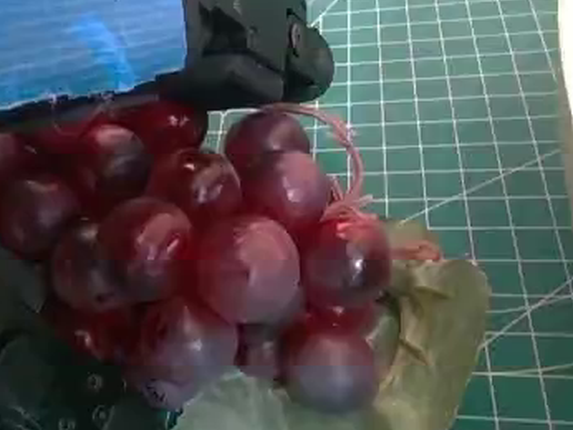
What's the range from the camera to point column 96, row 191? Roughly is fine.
5 inches

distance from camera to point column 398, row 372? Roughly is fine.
5 inches

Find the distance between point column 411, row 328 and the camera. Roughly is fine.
5 inches

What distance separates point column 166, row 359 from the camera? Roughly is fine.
4 inches

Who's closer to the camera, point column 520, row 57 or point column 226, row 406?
Point column 226, row 406

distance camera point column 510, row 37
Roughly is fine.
9 inches

